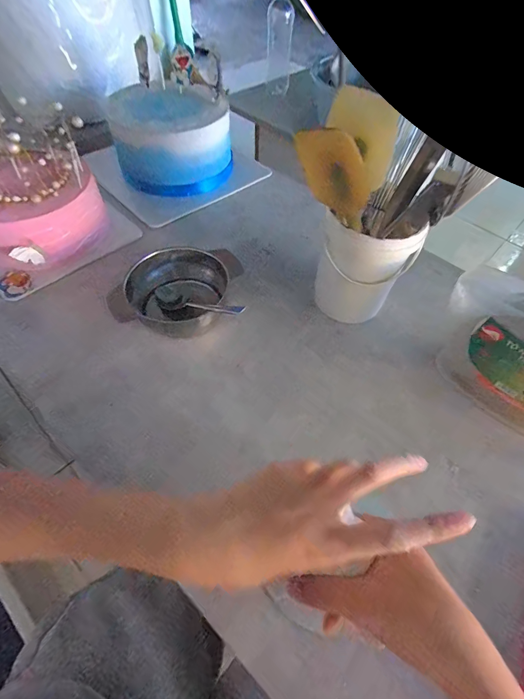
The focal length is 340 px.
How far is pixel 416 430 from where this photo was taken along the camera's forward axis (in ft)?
1.248

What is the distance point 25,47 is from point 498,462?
1.124 m

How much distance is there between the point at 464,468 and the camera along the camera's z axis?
35.5cm

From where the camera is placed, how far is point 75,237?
485 mm

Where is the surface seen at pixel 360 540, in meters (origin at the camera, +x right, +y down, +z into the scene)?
(0.055, 0.106, 0.190)

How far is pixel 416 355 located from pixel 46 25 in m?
0.868

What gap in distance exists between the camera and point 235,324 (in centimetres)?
43.7

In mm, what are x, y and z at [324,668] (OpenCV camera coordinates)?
(49, 249, 270)

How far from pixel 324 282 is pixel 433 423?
0.711 ft

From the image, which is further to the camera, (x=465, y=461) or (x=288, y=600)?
(x=465, y=461)

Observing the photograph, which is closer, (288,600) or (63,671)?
(288,600)

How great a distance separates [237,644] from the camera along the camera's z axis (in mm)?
275

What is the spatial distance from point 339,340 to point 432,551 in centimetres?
23.7

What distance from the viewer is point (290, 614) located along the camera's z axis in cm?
28.4

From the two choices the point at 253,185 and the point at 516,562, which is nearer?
the point at 516,562

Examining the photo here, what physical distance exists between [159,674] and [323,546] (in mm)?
266

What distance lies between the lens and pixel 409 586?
211mm

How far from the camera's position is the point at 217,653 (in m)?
0.338

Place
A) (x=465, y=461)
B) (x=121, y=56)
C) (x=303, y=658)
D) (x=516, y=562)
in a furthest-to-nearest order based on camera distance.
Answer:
1. (x=121, y=56)
2. (x=465, y=461)
3. (x=516, y=562)
4. (x=303, y=658)

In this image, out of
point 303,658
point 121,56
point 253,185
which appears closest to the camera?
point 303,658

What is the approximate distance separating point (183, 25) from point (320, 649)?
2.707 meters

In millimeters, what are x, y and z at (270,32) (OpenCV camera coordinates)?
(24, -815, 874)

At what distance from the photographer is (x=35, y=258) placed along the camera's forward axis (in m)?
0.465
